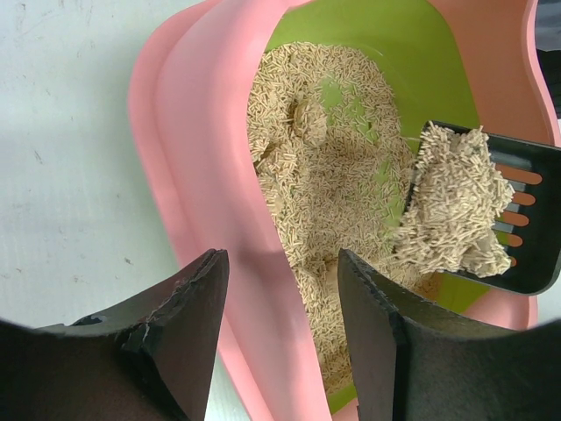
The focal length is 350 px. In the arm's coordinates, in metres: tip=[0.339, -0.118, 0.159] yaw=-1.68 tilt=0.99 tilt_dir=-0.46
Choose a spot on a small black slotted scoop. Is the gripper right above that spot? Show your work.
Small black slotted scoop: pixel (529, 227)
Where the gripper would land: (281, 255)
Error right in the image: about 0.191 m
Error up in the image: about 0.012 m
Image right, in the arm's axes = (cos(yaw), sin(yaw)) = (cos(-1.68), sin(-1.68)) = (-0.109, -0.994)
Image up, in the arm's axes = (-sin(yaw), cos(yaw)) = (0.994, -0.109)
Move = error right * image right + error up * image up = 0.191 * (-0.109, -0.994) + 0.012 * (0.994, -0.109) = (-0.009, -0.191) m
Goal = tip + move = (0.339, -0.118) + (-0.009, -0.191) = (0.330, -0.309) m
Distance to move = sqrt((-0.009)^2 + (-0.191)^2) = 0.191 m
Lined up (within 0.02 m)? 0.191 >= 0.02, so no
